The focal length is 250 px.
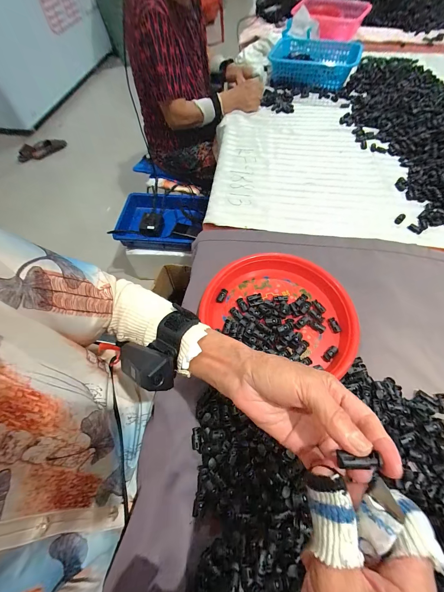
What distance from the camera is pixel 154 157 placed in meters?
1.008

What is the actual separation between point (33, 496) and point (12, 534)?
0.024 m

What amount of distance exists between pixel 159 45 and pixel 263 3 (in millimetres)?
1041

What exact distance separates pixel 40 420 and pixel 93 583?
0.700 ft

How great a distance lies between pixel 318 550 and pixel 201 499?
8.41 inches

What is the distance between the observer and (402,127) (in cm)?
69.0

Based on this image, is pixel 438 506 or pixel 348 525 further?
pixel 438 506

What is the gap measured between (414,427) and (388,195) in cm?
51.8

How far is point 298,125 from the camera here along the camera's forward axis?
76.7 centimetres

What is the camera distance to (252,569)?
27.9 cm

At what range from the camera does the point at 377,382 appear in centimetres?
37.1

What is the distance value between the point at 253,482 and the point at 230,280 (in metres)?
0.306

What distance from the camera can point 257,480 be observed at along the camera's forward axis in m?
0.309

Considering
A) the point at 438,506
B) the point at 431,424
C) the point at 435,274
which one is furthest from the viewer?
the point at 435,274

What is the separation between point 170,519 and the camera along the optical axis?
0.289 meters

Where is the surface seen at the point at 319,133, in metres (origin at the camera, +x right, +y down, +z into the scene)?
(0.290, -0.483, 0.733)

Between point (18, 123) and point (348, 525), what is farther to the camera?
point (18, 123)

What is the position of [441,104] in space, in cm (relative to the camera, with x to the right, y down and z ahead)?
(62.6, -54.7, 70.5)

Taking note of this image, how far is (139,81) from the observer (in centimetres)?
79.2

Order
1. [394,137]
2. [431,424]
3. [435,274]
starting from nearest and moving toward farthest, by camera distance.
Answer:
[431,424] < [435,274] < [394,137]

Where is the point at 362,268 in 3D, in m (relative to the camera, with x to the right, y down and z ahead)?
(0.274, -0.054, 0.482)

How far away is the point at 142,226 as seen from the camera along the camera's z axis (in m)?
0.938
